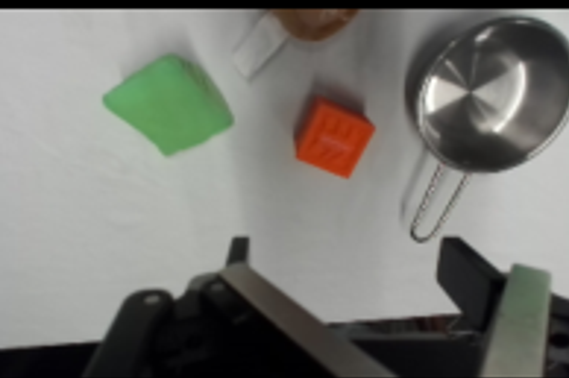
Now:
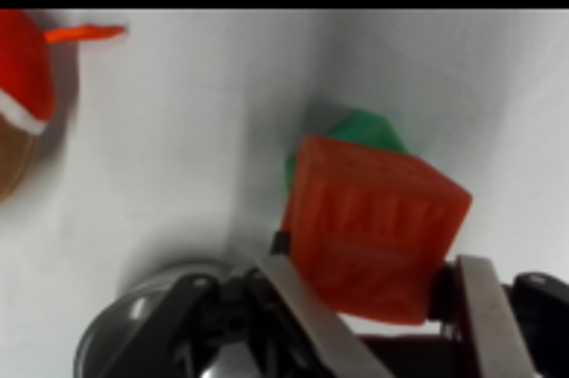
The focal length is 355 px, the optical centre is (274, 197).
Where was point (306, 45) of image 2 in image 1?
out of view
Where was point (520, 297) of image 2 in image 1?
on the gripper
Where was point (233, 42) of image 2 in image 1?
out of view
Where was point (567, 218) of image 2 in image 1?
out of view
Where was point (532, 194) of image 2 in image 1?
out of view
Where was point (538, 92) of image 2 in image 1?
out of view
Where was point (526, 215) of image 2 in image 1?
out of view
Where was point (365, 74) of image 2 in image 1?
out of view
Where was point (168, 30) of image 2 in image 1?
out of view
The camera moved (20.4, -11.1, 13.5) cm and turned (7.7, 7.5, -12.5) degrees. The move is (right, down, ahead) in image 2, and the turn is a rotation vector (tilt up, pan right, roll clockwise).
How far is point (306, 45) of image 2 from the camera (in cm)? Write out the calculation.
Match in image 1: out of view, so can't triangulate
Estimated depth ≈ 19.9 cm
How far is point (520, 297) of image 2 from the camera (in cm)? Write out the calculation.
Match in image 1: it moves with the camera, so can't triangulate
Estimated depth ≈ 10.6 cm
